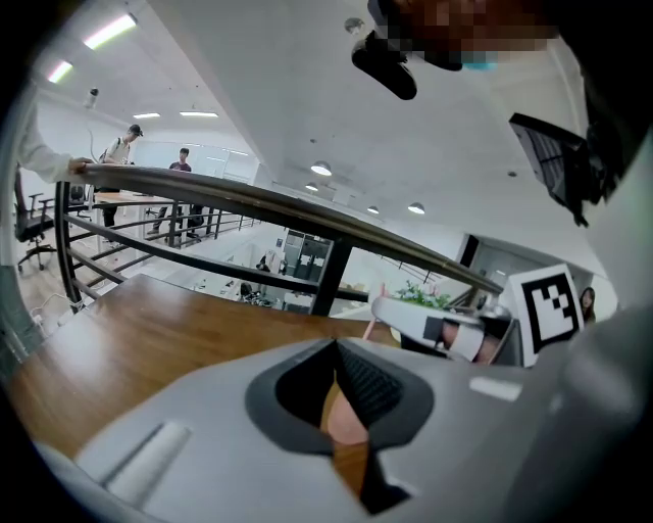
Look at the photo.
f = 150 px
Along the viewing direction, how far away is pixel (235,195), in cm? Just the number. 31.1
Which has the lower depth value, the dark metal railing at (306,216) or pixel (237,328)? pixel (237,328)
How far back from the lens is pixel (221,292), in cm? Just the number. 310.4
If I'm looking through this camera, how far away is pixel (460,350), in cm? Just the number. 8.0
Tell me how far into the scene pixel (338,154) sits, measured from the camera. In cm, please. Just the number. 371.4
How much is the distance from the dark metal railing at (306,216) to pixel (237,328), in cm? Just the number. 29.1
